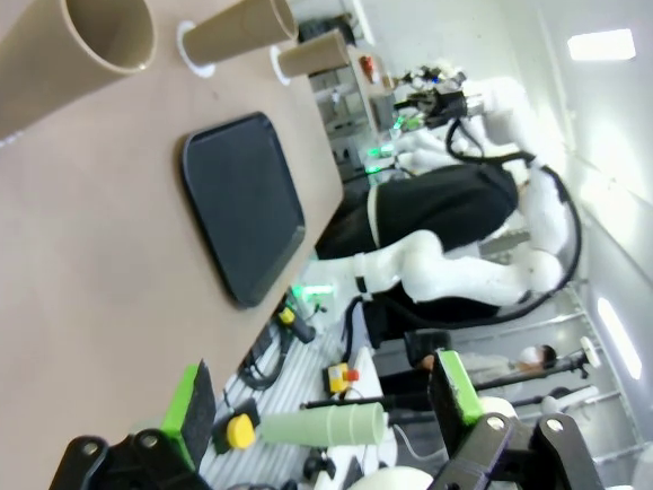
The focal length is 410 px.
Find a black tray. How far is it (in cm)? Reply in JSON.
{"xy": [236, 173], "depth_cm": 65.1}
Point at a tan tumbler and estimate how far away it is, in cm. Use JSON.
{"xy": [68, 38], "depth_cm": 18.3}
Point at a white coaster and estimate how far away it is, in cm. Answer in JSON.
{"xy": [205, 71], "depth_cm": 61.7}
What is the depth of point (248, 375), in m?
0.81
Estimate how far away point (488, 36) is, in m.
4.21
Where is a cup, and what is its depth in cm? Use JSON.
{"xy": [320, 54], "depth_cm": 91.1}
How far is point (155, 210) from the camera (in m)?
0.46
